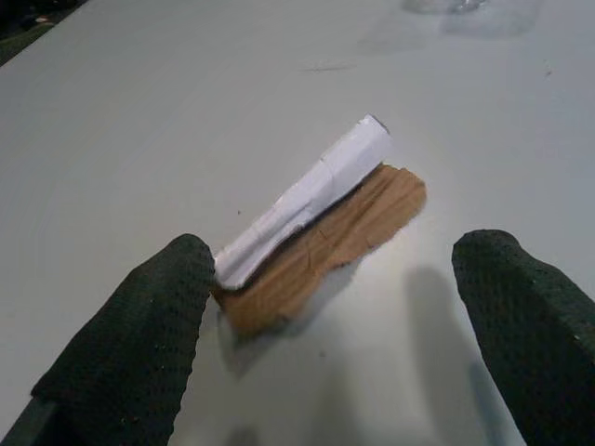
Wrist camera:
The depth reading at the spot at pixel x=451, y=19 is 27.2 cm.
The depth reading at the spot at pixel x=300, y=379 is 12.8 cm.
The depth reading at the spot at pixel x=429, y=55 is 24.9 cm.
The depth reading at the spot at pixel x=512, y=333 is 7.3 cm.
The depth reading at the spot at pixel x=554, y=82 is 20.2 cm.
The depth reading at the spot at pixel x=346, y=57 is 27.4 cm.
